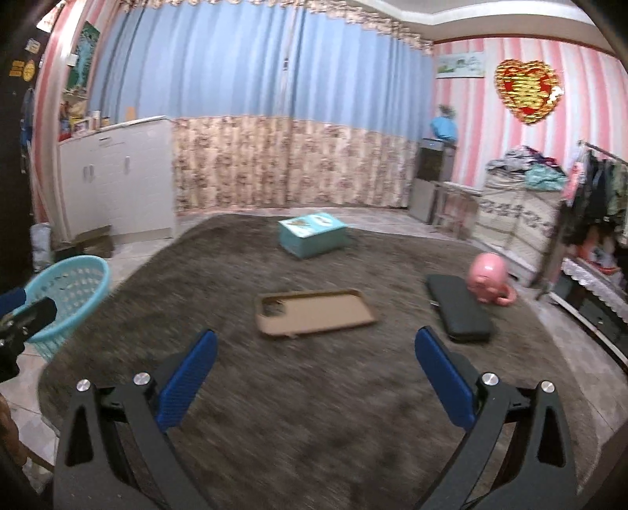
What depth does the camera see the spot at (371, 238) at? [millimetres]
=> 523 mm.
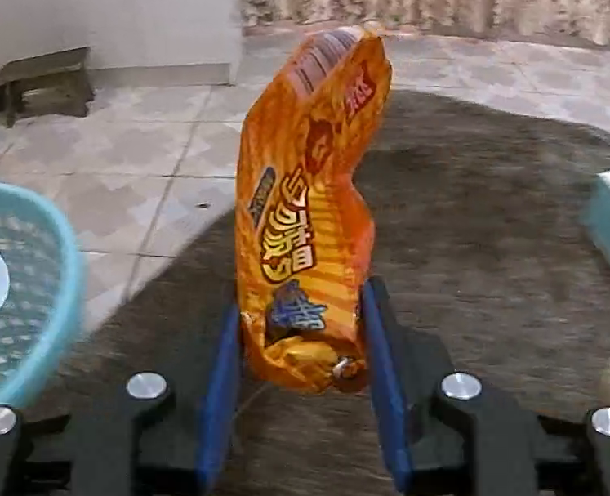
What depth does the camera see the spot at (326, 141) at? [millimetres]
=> 128 mm.
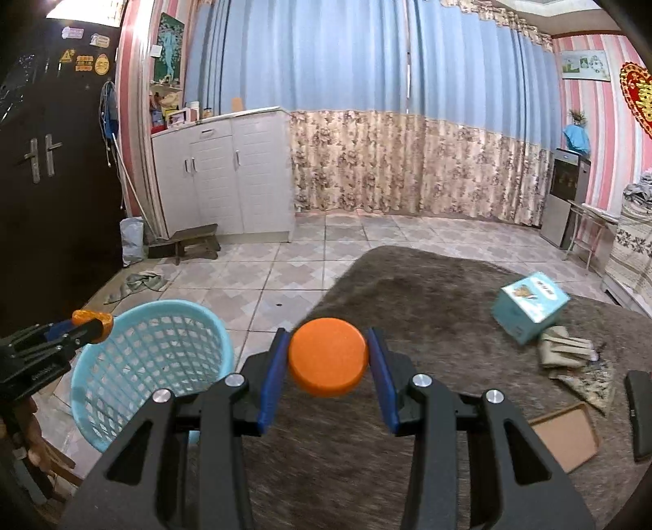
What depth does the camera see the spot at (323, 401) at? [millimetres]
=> 205 mm.
